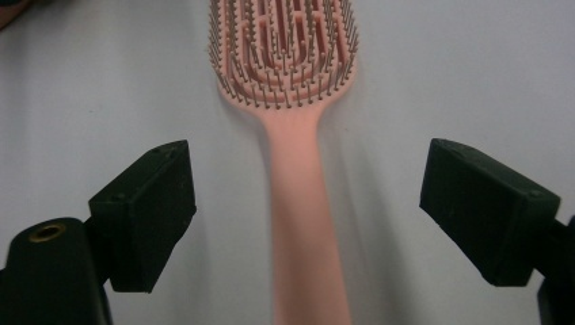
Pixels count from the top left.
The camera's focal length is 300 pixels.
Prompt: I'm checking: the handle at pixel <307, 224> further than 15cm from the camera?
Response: No

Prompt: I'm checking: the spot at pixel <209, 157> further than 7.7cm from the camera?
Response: Yes

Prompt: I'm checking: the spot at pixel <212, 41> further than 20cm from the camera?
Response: No

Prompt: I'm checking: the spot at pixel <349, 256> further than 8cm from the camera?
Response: Yes

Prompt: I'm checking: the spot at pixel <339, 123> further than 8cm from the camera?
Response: Yes

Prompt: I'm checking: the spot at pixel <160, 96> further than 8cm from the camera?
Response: Yes

